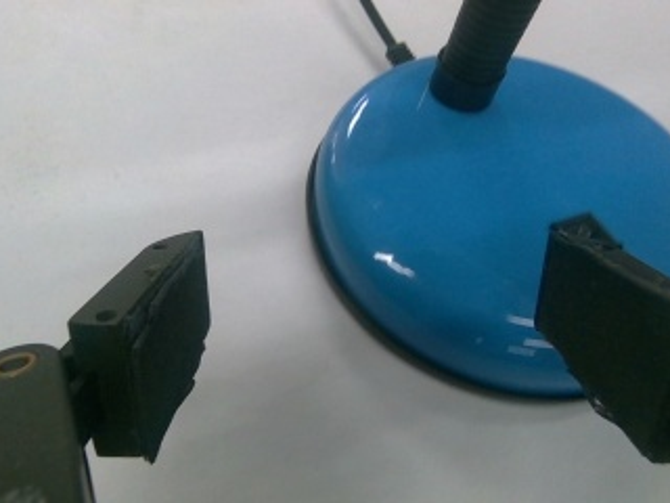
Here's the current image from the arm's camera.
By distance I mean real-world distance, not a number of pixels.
- direct distance the spot at (97,374)–the spot at (28,191): 13.2 cm
- the spot at (338,407) vs the spot at (166,170) closest: The spot at (338,407)
- Euclidean the spot at (323,403)–the spot at (306,219): 6.6 cm
- the spot at (323,403) camera depth: 12.9 cm
- d_depth(the spot at (306,219), the spot at (97,374)): 10.0 cm
- the spot at (124,143) distance to camera: 17.9 cm
